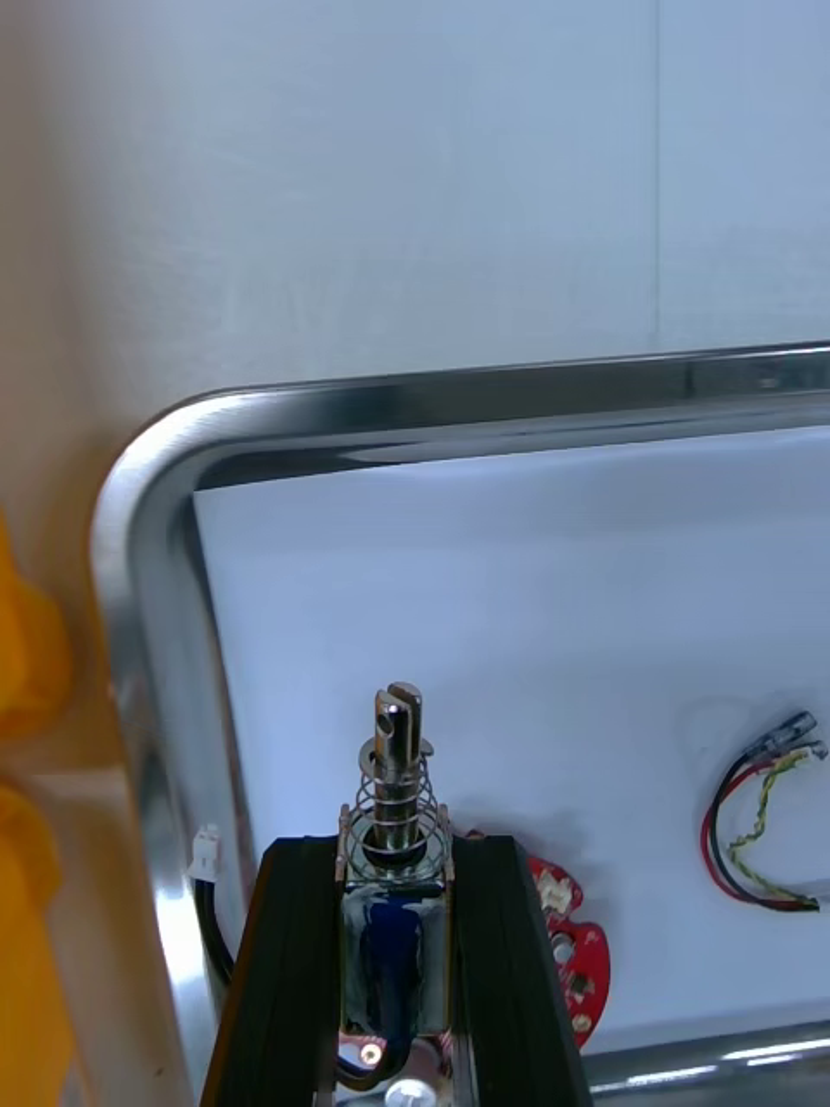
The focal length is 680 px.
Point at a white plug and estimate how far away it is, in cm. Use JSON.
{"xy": [210, 855], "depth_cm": 18.4}
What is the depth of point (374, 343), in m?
0.179
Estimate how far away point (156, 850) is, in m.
0.173
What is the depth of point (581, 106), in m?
0.171
